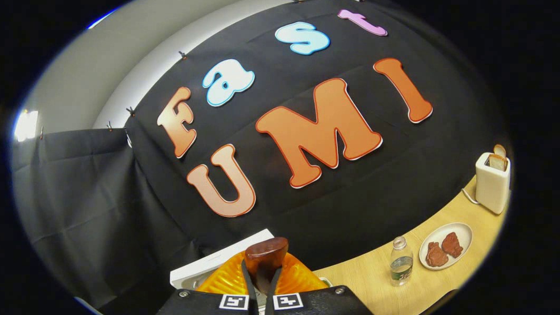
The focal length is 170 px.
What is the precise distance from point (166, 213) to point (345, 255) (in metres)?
0.932

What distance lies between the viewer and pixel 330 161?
55.7cm

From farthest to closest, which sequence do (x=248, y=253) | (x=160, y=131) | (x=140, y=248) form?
(x=160, y=131), (x=140, y=248), (x=248, y=253)

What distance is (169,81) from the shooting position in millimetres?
683

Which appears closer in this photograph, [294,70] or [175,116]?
[294,70]

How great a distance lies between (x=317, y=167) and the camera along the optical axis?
56.9cm

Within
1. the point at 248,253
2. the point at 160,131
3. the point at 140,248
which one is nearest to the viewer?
the point at 248,253

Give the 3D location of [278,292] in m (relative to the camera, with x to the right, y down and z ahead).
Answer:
(0.002, 0.087, 0.068)

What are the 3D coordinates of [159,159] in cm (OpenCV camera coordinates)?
(-64.3, -0.4, 74.0)

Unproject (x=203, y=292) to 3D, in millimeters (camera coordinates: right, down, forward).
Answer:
(-38, 81, 55)

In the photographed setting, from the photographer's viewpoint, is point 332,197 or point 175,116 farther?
point 175,116

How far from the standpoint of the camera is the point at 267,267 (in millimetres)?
90

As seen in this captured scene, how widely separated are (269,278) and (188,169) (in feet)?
2.418

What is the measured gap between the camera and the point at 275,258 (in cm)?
9.2

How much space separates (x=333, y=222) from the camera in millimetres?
580

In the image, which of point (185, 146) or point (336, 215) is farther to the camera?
point (185, 146)

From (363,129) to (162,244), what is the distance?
3.386 feet

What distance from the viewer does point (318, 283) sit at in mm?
74

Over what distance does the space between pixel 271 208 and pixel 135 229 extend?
668 millimetres

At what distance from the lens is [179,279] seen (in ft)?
0.557

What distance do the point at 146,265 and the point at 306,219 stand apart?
756 mm

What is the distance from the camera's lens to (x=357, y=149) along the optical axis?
53.6 centimetres

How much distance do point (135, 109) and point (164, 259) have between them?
1048mm
